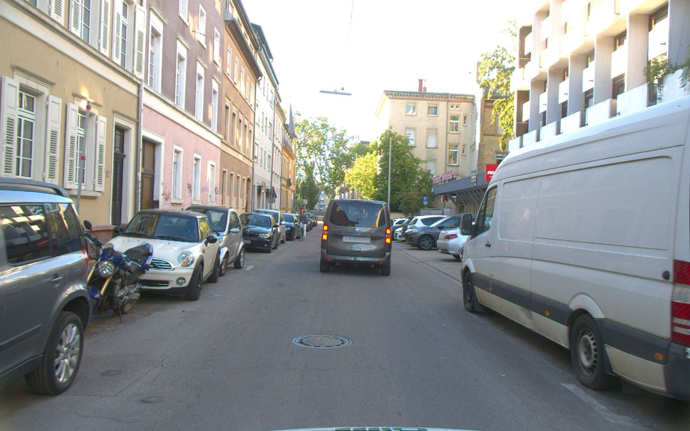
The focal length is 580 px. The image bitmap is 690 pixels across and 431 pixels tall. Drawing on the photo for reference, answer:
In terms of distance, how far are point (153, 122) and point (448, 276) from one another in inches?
419

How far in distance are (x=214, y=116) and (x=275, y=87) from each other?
26141mm

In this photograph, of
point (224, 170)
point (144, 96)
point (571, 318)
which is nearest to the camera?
point (571, 318)

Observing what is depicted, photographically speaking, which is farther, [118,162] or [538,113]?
[538,113]

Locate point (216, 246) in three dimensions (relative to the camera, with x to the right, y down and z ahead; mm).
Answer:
(-2712, 663, 11774)

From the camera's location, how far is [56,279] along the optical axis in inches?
175

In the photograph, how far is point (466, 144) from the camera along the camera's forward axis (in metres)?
67.8

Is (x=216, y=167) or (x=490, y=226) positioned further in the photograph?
(x=216, y=167)

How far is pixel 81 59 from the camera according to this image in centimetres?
1345

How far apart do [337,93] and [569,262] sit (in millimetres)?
19304

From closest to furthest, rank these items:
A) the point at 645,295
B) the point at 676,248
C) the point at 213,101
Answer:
the point at 676,248, the point at 645,295, the point at 213,101

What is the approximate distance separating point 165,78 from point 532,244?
16.4 meters

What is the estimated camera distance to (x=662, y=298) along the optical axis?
4.45 m

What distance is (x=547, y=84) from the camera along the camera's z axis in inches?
1743

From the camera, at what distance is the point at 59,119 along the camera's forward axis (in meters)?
12.5

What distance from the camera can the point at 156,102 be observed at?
19.3 metres

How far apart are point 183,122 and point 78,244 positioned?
18542 mm

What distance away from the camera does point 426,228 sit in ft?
93.0

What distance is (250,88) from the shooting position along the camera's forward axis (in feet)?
130

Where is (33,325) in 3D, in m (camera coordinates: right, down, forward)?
(-2.27, 0.78, 4.15)

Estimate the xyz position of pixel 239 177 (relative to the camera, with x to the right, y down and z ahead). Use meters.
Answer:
(-7.05, -2.05, 36.67)

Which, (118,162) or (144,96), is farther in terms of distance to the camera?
(144,96)

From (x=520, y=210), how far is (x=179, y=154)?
1763 cm
